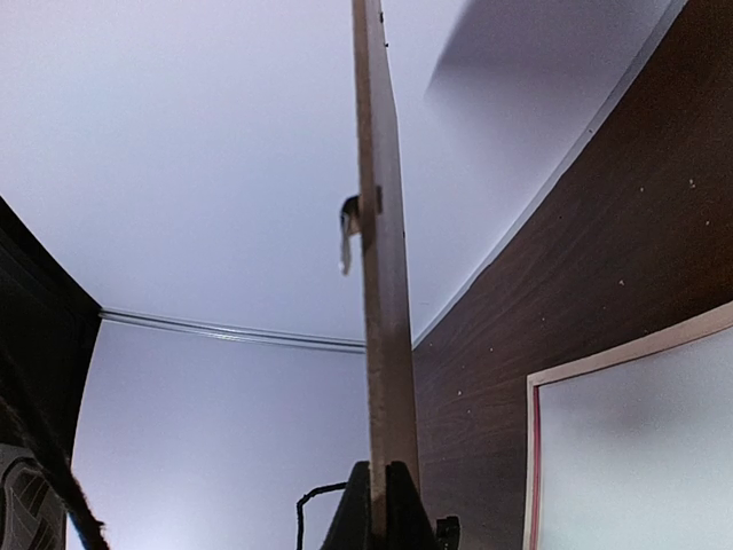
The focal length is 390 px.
Report the depth value at the spot at pixel x=245, y=529.
=> roughly 80.5 centimeters
Measure how much further back the spot at pixel x=541, y=111 is relative to the spot at pixel x=234, y=34.
=> roughly 5.8 centimeters
Depth to the spot at pixel x=55, y=330, please.
=> roughly 216.4 centimeters
